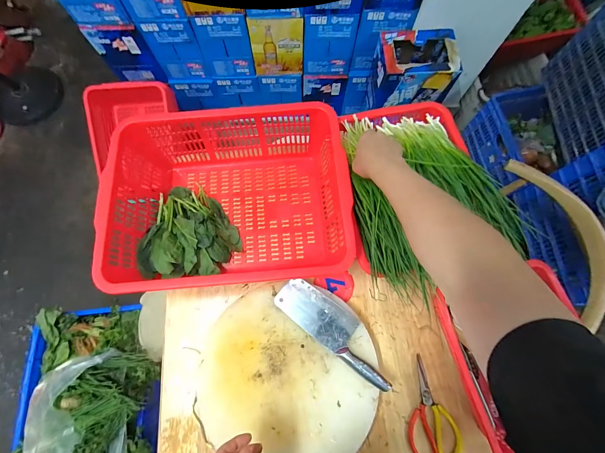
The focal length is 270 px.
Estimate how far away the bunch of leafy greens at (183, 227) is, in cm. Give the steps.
Endpoints: (137, 244), (242, 244)
Real size ≈ 25.0 cm
Size in pixels = 242 − 137 = 105 px
Depth = focal length × real size ÷ size in pixels = 270 × 25.0 ÷ 105 = 64.3 cm
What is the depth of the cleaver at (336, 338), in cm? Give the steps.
Endpoints: (278, 291), (392, 387)
Real size ≈ 31.4 cm
Size in pixels = √((392 − 278)² + (387 − 291)²) = 149 px
Depth = focal length × real size ÷ size in pixels = 270 × 31.4 ÷ 149 = 56.9 cm
